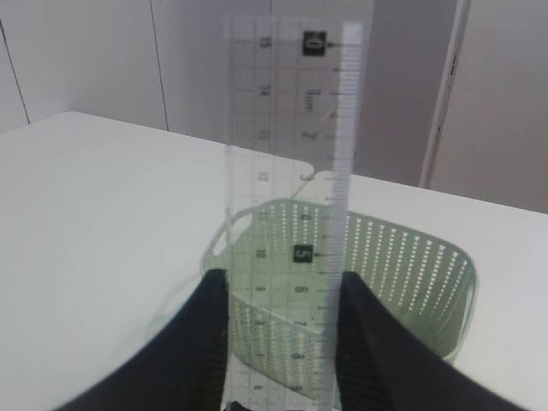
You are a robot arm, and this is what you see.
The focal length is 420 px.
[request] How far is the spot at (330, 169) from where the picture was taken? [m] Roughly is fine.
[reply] ~0.10 metres
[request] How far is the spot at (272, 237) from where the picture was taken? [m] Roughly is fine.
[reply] ~0.11 metres
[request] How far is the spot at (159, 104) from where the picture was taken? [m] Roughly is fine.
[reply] ~1.29 metres
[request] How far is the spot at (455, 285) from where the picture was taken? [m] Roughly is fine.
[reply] ~0.38 metres
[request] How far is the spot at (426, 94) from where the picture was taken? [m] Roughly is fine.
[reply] ~1.43 metres
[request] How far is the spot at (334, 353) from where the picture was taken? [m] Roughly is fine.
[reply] ~0.10 metres
